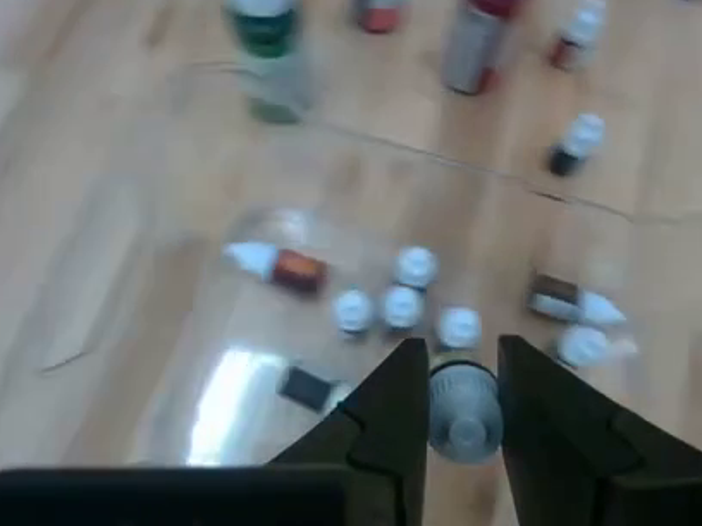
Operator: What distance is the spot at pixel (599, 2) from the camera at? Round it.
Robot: Around 36 centimetres.
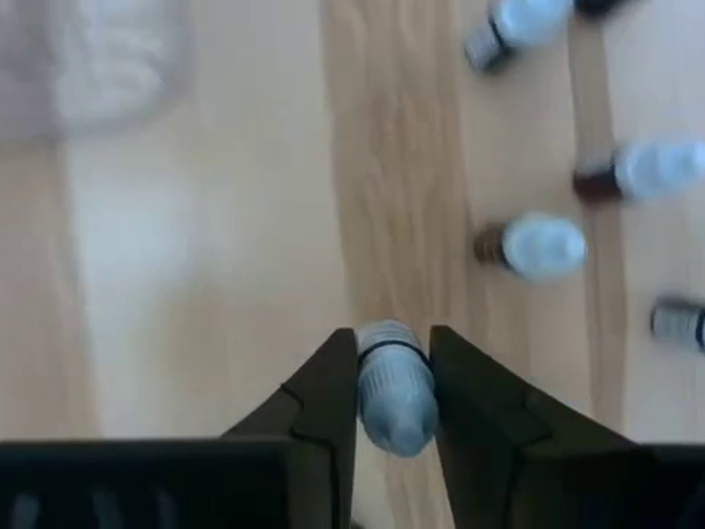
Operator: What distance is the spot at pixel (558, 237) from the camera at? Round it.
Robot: Around 13 centimetres.
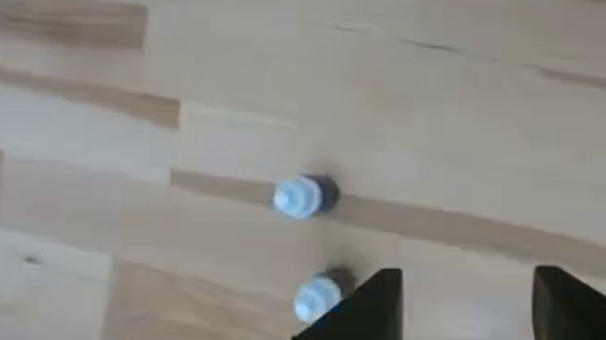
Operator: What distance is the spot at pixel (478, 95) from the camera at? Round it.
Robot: Around 27 centimetres.
